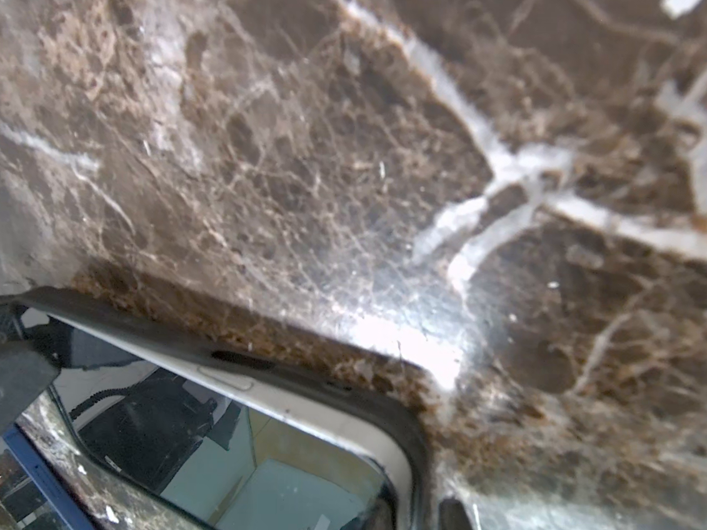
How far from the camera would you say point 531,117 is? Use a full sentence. As far as I can tell, point 531,117 is 6.7 centimeters from the camera.
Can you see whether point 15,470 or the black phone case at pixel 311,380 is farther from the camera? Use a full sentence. Between point 15,470 and the black phone case at pixel 311,380, the greater distance from the camera belongs to point 15,470.
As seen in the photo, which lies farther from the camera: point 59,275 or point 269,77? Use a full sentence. Between point 269,77 and point 59,275, the one that lies farther from the camera is point 59,275.
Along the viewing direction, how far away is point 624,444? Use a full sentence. In this image, the depth of point 624,444 is roughly 7.3 centimeters.
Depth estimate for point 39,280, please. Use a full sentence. In this image, the depth of point 39,280 is roughly 17.7 centimeters.
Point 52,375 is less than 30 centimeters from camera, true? yes
